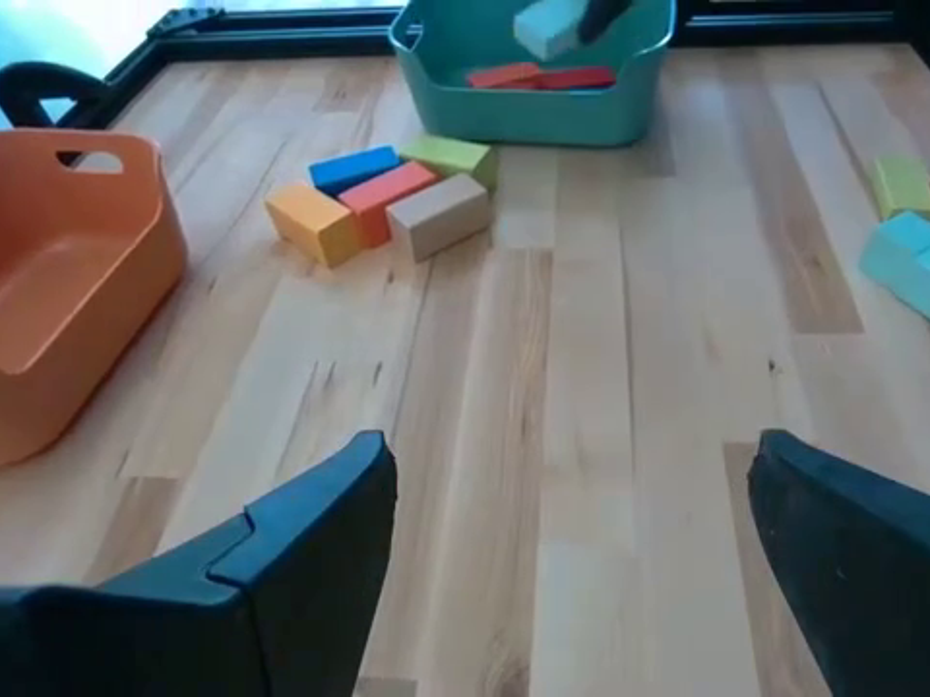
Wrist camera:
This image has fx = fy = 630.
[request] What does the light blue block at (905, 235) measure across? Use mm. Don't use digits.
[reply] Twenty-nine millimetres.
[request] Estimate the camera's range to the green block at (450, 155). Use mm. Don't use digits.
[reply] Four hundred forty-one millimetres.
